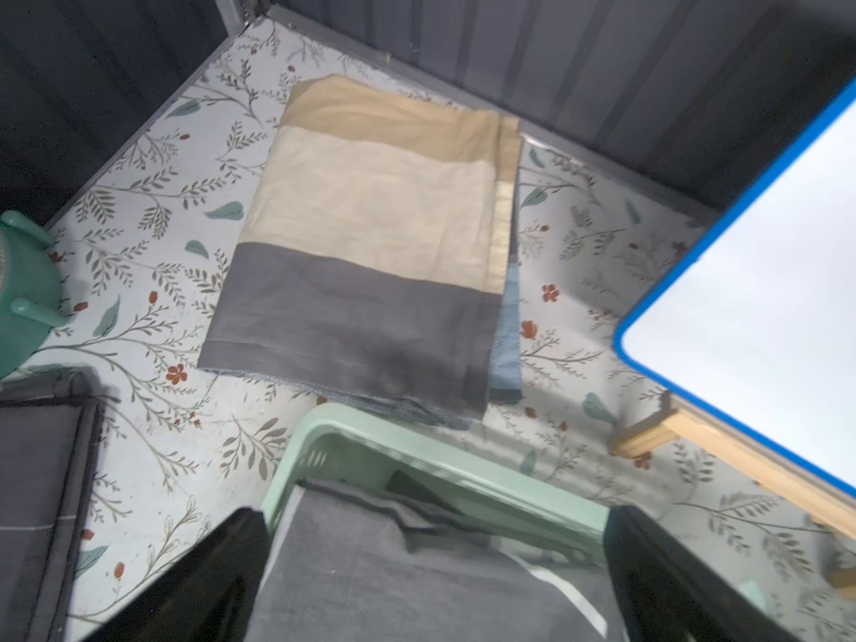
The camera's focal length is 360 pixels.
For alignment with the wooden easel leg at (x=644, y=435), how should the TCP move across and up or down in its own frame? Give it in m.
Move 0.150 m right and 0.095 m down.
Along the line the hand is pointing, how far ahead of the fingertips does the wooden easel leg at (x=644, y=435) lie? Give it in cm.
Something like 13.0 cm.
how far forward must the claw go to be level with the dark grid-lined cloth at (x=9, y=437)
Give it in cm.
Close to 10.7 cm.
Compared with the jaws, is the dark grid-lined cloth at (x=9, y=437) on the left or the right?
Hmm, left.
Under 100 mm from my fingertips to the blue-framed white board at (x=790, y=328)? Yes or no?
no
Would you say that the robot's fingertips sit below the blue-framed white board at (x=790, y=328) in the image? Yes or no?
Yes.
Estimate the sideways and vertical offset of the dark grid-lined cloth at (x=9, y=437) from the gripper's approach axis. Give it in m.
Go 0.264 m left and 0.075 m down.
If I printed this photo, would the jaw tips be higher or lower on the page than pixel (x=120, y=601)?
In the photo, the jaw tips appear higher than pixel (x=120, y=601).
